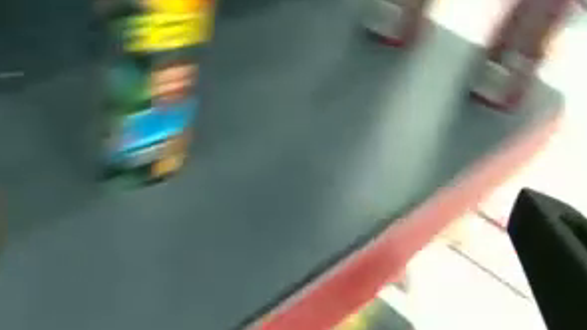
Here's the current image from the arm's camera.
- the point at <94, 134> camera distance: 48.9cm
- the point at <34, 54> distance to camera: 52.0cm
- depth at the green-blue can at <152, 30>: 38.9cm
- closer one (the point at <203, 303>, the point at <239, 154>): the point at <203, 303>
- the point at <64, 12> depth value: 52.4cm
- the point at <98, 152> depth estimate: 47.6cm
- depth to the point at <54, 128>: 48.6cm
